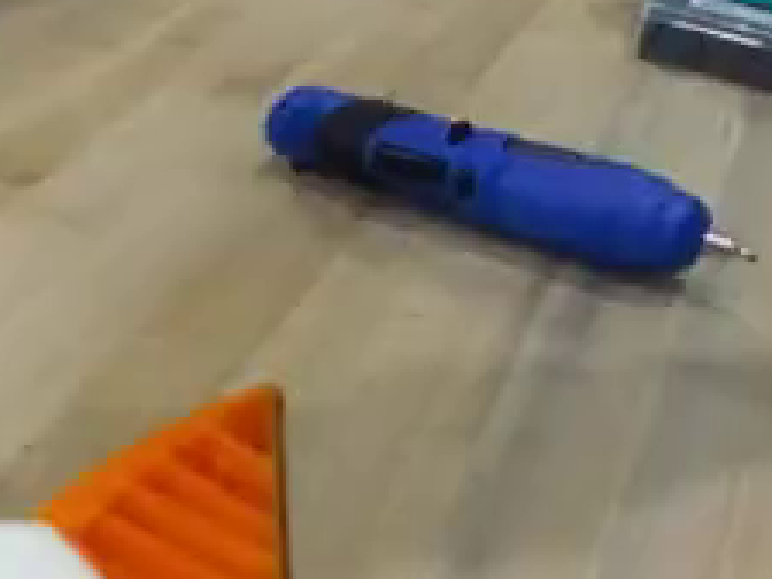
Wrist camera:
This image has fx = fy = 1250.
Guess how far the blue screwdriver at column 580, row 205 is from the lens.
A: 21.2 inches
B: 43.3 inches
C: 88.7 inches
D: 10.3 inches
-> A
Tell me how wide the blue screwdriver at column 580, row 205 is.
A: 0.4 inches
B: 0.2 inches
C: 0.9 inches
D: 1.7 inches
-> D
Guess the length of the blue screwdriver at column 580, row 205.
A: 9.0 inches
B: 4.8 inches
-> A
